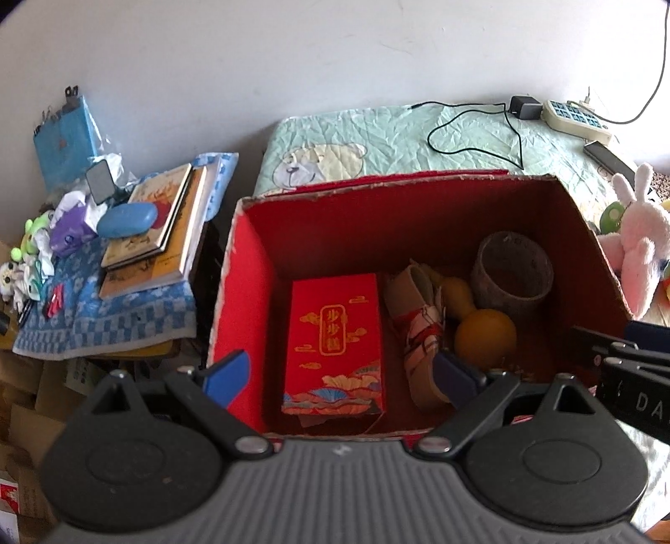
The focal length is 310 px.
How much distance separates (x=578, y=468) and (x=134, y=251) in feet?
1.712

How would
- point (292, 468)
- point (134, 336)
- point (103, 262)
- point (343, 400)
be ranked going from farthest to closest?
point (103, 262), point (134, 336), point (343, 400), point (292, 468)

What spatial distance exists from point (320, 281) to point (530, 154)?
43.5cm

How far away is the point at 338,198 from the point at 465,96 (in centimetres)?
49.9

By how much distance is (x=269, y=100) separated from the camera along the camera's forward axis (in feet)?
1.797

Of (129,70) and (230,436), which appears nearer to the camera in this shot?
(230,436)

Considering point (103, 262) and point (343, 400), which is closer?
point (343, 400)

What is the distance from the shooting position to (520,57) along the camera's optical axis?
1.467 ft

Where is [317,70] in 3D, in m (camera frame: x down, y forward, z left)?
(-0.399, 0.504, 0.054)

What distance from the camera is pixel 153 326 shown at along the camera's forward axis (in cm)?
36.3

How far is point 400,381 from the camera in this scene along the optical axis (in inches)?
10.56

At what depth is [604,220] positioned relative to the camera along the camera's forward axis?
0.989ft

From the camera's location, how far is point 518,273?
1.032 ft

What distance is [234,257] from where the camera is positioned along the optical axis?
0.752 feet

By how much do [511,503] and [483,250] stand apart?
27.0cm

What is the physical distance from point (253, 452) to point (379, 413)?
0.618ft

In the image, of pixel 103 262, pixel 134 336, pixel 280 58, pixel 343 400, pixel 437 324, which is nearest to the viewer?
pixel 343 400

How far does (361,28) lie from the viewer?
432 mm

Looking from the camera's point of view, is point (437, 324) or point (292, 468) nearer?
point (292, 468)

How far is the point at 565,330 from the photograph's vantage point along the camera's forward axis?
239mm

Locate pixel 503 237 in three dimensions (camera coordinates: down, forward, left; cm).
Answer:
(-4.1, 28.8, -16.1)

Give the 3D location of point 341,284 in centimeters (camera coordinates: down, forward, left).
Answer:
(0.6, 29.2, 0.3)

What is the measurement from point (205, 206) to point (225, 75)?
0.284m
